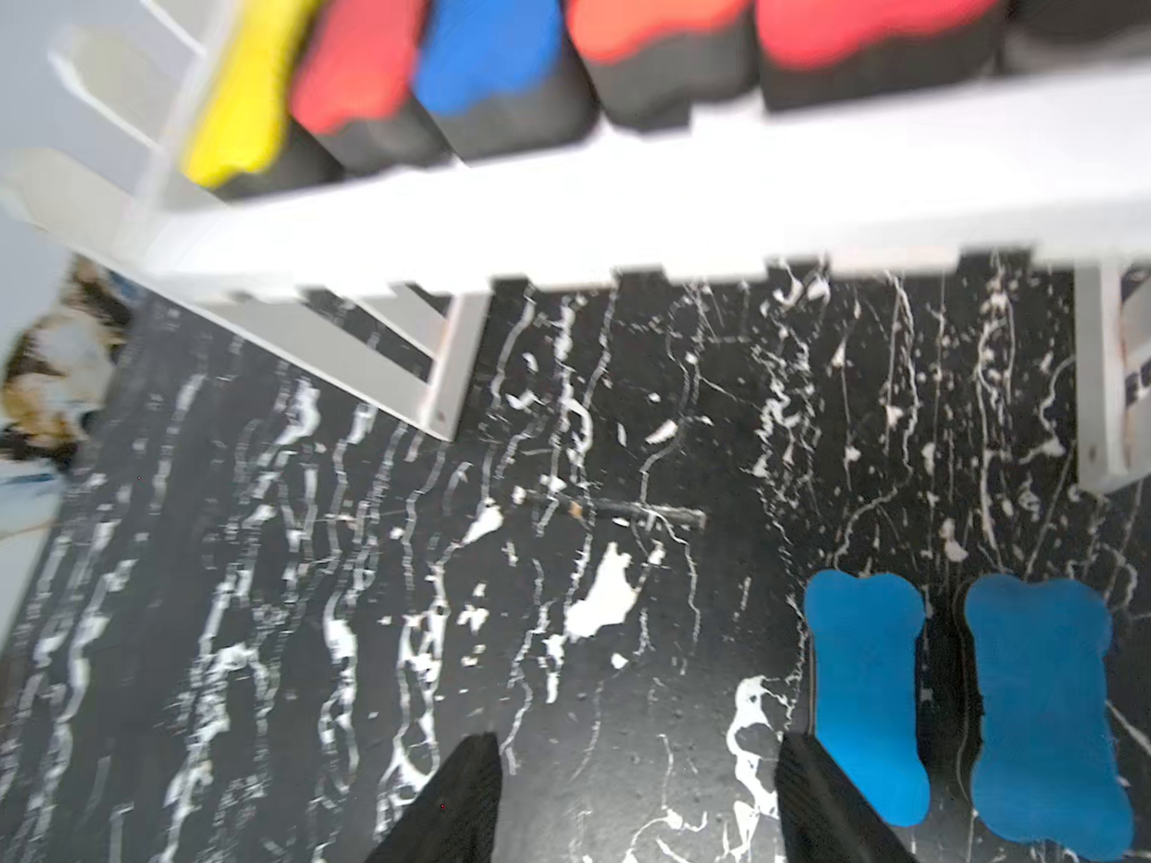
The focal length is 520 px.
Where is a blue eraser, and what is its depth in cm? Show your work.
Location: (863, 615)
Opposite edges: (815, 699), (915, 697)
Apparent span = √((915 − 815)² + (699 − 697)²) = 100 px
Actual span ≈ 3.1 cm
Distance = focal length × actual span ÷ apparent span = 520 × 3.1 ÷ 100 = 16.1 cm
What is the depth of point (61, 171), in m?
0.14
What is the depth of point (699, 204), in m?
0.09
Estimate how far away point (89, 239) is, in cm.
14.6
